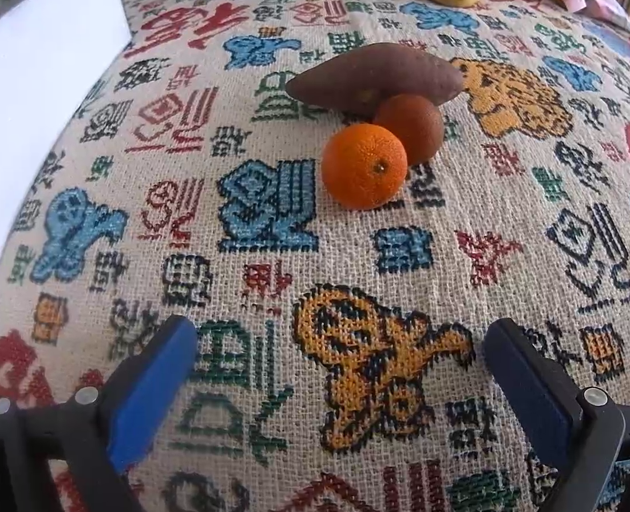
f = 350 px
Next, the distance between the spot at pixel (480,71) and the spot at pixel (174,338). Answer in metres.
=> 0.237 m
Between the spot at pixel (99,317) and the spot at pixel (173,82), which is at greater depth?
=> The spot at pixel (173,82)
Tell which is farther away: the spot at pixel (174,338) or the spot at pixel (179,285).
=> The spot at pixel (179,285)
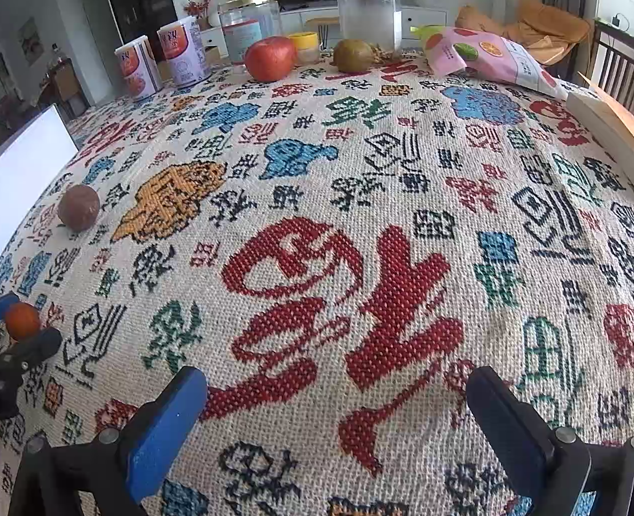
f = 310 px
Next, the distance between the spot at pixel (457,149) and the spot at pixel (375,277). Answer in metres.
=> 0.134 m
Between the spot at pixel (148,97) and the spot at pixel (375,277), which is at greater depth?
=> The spot at pixel (148,97)
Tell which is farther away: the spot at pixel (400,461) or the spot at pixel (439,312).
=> The spot at pixel (439,312)
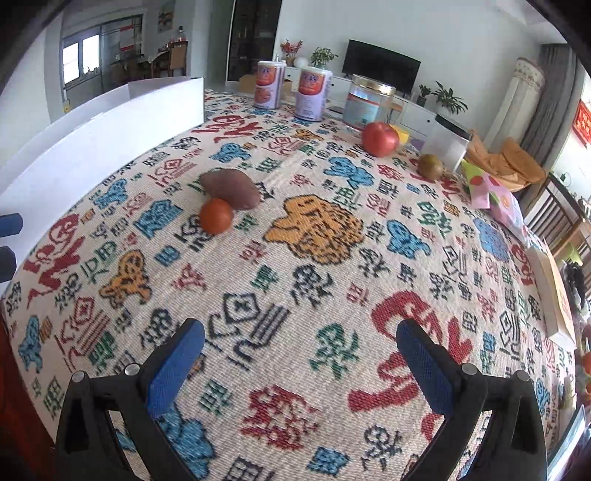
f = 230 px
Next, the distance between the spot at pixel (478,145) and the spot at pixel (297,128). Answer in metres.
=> 1.919 m
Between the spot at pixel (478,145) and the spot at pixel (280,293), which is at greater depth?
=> The spot at pixel (478,145)
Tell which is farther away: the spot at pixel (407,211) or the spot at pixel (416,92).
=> The spot at pixel (416,92)
